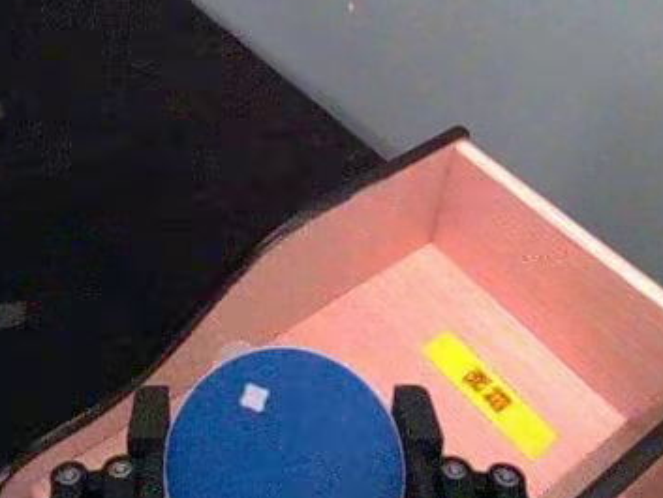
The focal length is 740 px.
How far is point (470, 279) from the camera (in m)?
0.281
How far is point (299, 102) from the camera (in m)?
0.490
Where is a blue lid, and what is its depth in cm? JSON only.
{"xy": [280, 451], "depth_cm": 15.2}
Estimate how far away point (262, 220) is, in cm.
41.8
